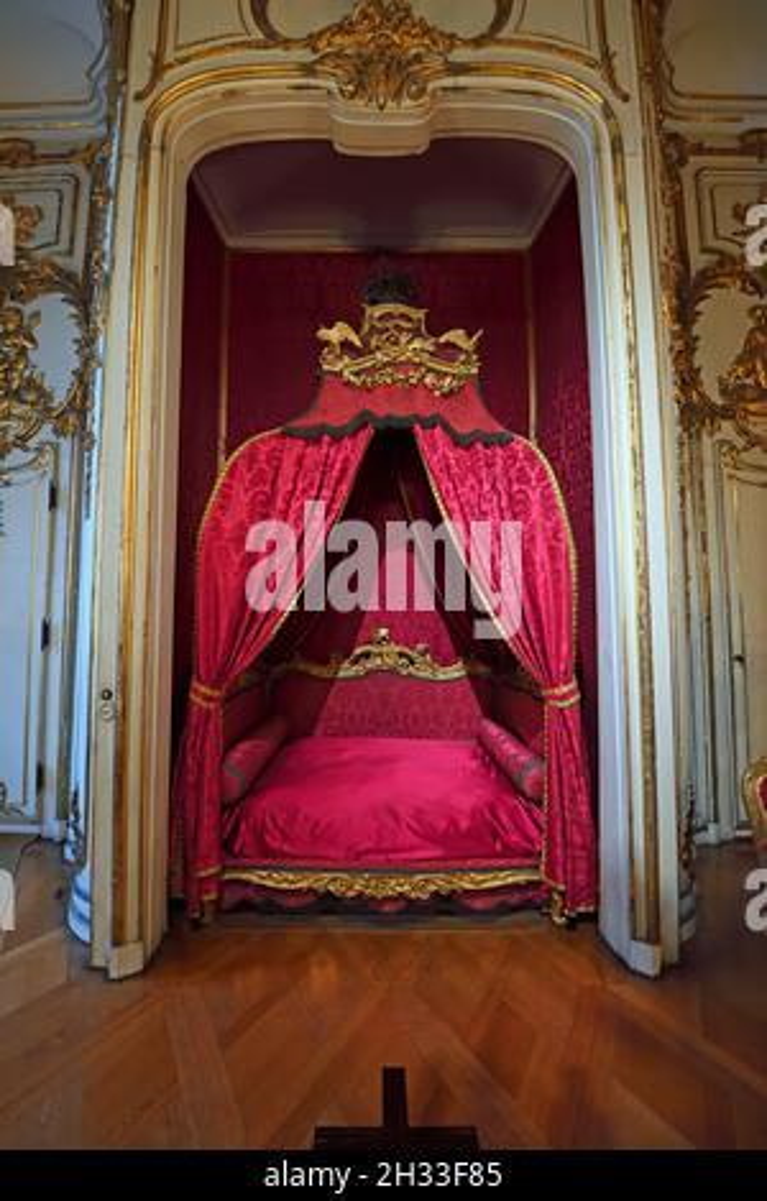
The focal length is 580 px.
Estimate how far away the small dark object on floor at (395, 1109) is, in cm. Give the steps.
Endpoints: (313, 1134), (479, 1136)
Physical size ~ 32.6 cm
Apparent size = sqrt((479 - 313)**2 + (1136 - 1134)**2) = 166 px
Depth = focal length * physical size / apparent size = 580 * 32.6 / 166 = 113.9 cm
